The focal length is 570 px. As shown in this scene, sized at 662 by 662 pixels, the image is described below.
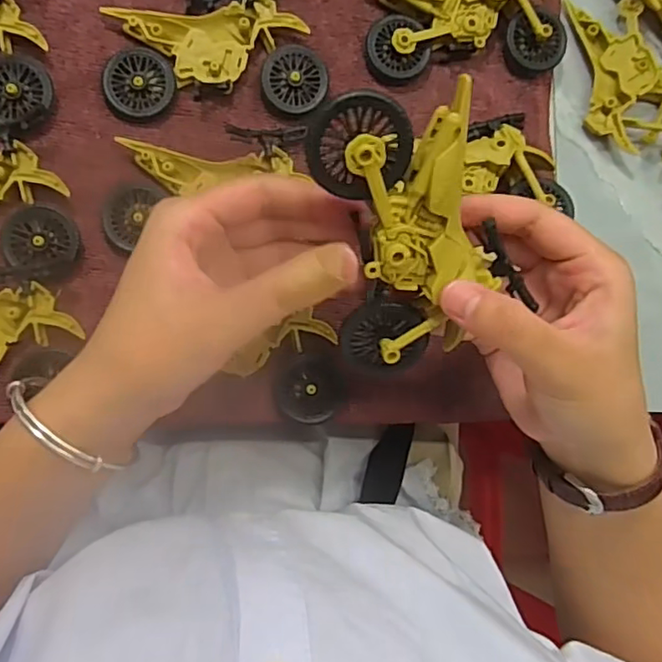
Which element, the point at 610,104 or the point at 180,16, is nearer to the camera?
the point at 180,16

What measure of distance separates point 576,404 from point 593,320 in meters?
0.034

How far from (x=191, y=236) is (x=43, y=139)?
13.7 centimetres

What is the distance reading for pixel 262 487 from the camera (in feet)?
1.200

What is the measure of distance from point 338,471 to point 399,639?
0.524ft

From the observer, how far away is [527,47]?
1.111 feet

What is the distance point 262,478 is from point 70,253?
0.182m

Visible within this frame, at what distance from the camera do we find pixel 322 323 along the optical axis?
0.997ft

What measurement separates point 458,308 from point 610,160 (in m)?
0.215

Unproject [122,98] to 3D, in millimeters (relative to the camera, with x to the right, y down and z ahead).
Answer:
(-110, -123, 292)

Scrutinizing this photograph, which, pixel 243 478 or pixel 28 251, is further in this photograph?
pixel 243 478

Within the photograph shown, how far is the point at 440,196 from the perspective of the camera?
21.0 cm

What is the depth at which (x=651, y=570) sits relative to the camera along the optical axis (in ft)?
1.007

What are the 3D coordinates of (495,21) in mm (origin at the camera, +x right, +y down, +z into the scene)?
(93, -177, 325)

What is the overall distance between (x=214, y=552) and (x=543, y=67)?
318 millimetres

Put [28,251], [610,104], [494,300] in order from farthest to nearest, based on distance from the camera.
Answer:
[610,104], [28,251], [494,300]

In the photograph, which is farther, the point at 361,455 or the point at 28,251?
the point at 361,455

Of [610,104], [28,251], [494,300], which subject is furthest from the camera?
[610,104]

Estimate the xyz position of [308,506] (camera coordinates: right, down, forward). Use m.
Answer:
(-0.015, 0.108, 0.362)

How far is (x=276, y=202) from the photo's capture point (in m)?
0.225

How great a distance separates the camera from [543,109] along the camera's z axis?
347 mm

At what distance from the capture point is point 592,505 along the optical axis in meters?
0.261

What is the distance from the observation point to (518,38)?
1.108 ft
